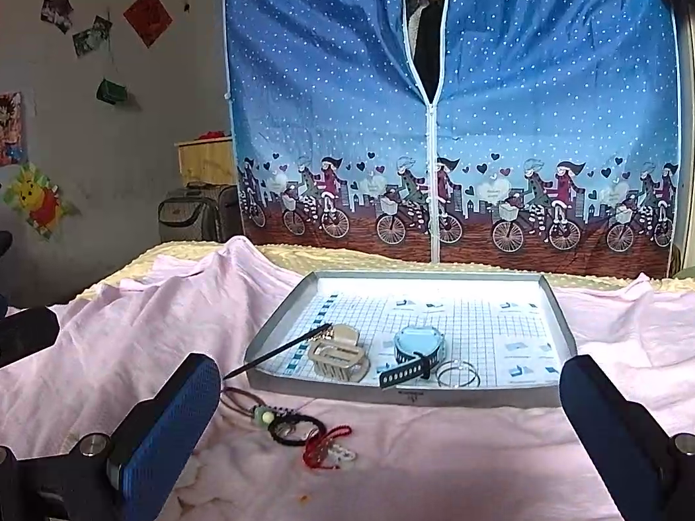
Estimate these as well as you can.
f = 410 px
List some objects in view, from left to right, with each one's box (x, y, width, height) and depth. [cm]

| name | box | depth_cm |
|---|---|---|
| gray suitcase | [158, 182, 84, 60] | 143.0 |
| red cord bracelet | [303, 425, 49, 44] | 29.3 |
| light blue watch | [379, 326, 65, 63] | 41.6 |

